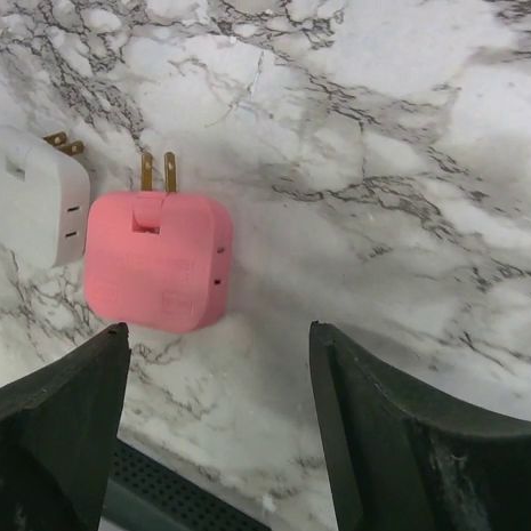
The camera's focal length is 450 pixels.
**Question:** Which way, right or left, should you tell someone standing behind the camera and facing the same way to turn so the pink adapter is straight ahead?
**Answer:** Left

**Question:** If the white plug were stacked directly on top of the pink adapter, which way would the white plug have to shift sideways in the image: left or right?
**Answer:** Right

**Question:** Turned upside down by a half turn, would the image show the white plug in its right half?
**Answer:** Yes

